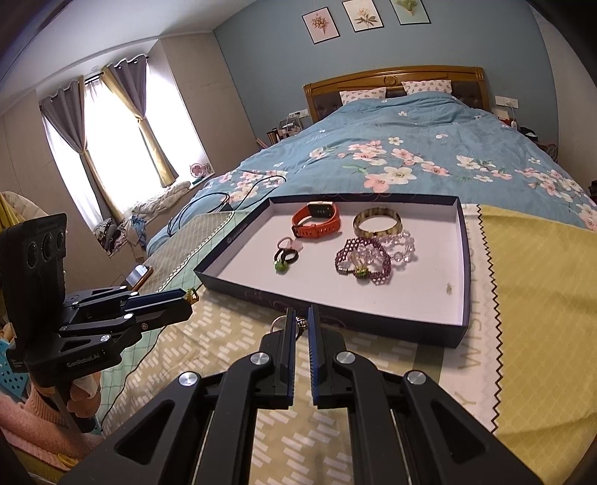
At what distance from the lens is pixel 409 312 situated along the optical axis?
0.177m

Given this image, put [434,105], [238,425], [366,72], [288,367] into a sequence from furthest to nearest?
[366,72], [434,105], [288,367], [238,425]

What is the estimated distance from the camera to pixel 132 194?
6.192ft

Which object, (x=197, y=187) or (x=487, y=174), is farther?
(x=197, y=187)

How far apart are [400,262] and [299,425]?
18.0 cm

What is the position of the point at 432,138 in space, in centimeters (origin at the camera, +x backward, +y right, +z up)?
(-77.9, 58.2, 52.6)

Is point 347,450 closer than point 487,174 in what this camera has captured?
Yes

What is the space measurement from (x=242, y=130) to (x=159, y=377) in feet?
9.795

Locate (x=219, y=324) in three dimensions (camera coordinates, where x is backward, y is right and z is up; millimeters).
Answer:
(-235, -89, -72)

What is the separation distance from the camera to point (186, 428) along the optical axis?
0.156ft

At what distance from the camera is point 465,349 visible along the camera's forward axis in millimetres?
132

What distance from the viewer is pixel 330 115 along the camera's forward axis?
1.648 m

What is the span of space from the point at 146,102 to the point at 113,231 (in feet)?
4.849

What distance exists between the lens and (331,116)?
159.4cm

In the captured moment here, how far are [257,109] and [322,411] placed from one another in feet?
10.079

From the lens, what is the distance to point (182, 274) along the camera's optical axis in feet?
1.116

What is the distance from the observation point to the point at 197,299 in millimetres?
169
